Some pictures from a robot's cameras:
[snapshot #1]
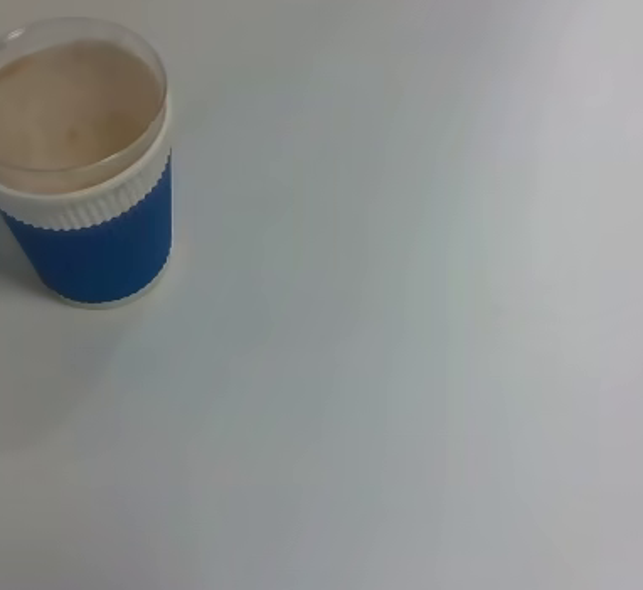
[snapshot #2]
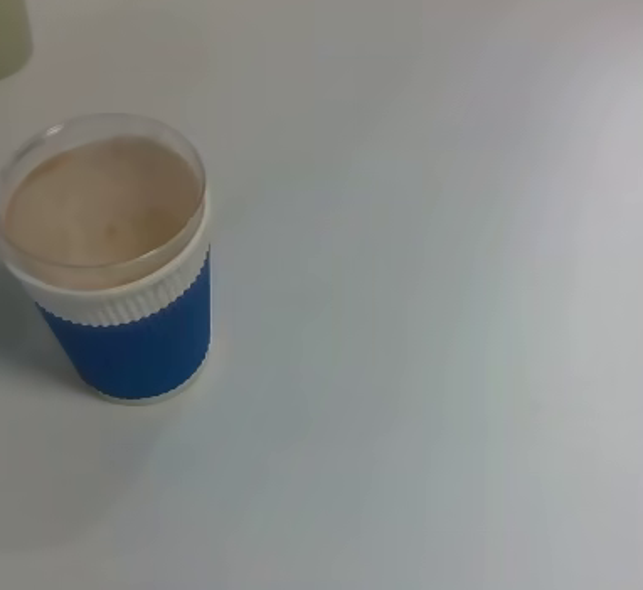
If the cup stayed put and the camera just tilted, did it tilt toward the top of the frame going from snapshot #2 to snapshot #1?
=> No.
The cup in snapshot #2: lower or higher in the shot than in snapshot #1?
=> Lower.
